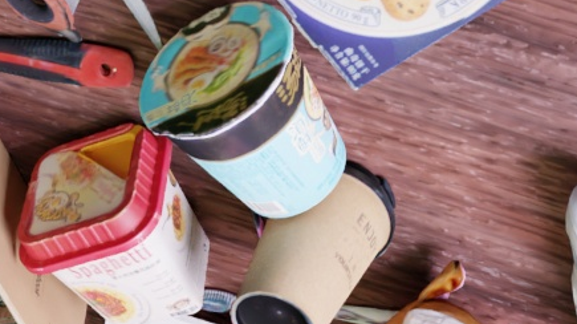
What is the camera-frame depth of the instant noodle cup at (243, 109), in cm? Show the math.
Edge pixels: (170, 39), (341, 177)
Physical span across the view ≈ 14.6 cm
Span in pixels = sqrt((341 - 170)^2 + (177 - 39)^2) = 220 px
Focal length ≈ 1220 px
Depth = focal length * physical span / span in pixels = 1220 * 14.6 / 220 = 81.0 cm
